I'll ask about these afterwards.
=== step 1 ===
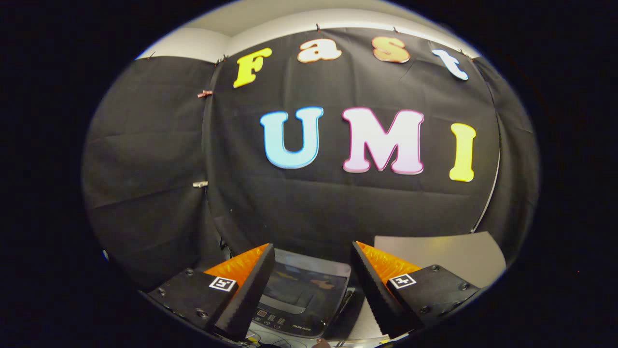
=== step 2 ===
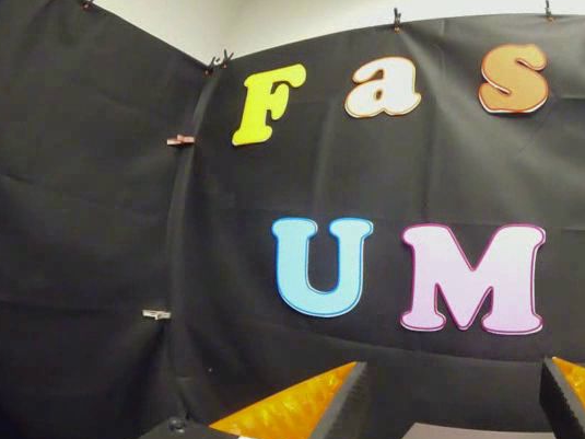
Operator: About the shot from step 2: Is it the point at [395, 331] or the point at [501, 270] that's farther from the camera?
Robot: The point at [395, 331].
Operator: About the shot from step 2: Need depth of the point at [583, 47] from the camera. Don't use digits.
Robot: Six hundred forty-six millimetres.
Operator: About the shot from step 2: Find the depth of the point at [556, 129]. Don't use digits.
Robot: Six hundred seventy-four millimetres.
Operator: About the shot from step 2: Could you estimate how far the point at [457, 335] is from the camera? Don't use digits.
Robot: Seven hundred forty-seven millimetres.
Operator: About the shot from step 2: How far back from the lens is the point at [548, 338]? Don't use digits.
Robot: Six hundred eleven millimetres.
